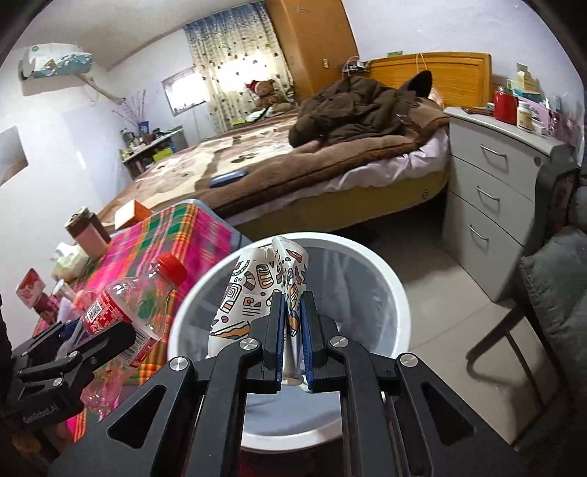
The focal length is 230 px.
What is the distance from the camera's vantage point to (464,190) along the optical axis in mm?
569

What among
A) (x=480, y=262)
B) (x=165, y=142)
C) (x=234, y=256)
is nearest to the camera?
(x=234, y=256)

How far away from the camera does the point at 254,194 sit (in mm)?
614

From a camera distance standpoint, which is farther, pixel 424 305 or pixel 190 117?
pixel 190 117

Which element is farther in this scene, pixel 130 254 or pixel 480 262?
pixel 480 262

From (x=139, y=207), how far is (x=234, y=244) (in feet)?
1.047

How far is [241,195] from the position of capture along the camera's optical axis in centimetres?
61.5

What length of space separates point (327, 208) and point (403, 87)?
0.610 m

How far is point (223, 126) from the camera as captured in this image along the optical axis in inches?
91.63

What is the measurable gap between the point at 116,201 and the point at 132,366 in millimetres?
1270

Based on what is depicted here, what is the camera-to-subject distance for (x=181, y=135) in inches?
89.12

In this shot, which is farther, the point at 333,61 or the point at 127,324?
the point at 333,61

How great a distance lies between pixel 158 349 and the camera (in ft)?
0.660

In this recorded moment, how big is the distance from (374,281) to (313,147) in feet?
2.091

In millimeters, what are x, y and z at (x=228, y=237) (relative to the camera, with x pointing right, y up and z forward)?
(-141, 16, 534)

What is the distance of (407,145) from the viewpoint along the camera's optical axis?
607 millimetres

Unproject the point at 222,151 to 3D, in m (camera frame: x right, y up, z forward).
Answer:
(-0.375, 0.532, 1.195)

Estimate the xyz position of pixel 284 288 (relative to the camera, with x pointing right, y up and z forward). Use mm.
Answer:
(-1, -24, 120)

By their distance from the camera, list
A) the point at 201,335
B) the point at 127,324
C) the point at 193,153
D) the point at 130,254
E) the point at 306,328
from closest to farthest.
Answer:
the point at 306,328 < the point at 127,324 < the point at 201,335 < the point at 130,254 < the point at 193,153

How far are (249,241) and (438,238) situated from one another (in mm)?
811

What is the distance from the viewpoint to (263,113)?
2130 millimetres

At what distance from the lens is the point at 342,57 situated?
4.804ft

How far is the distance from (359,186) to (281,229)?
26.9 cm
